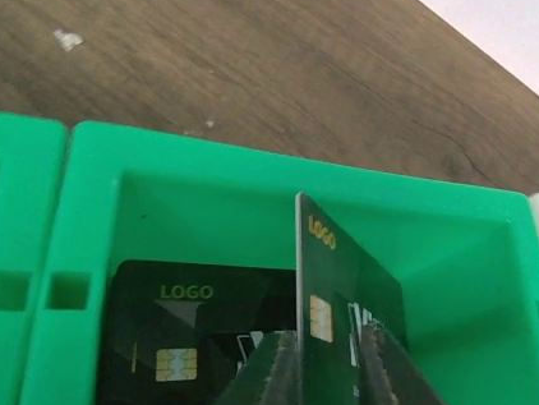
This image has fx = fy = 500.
Are my finger tips less than 11 cm off from the green bin at (448, 213)?
Answer: Yes
The distance from the gripper fingertips to the dark green card at (340, 316) is what? (in centimetres)
Answer: 1.2 cm
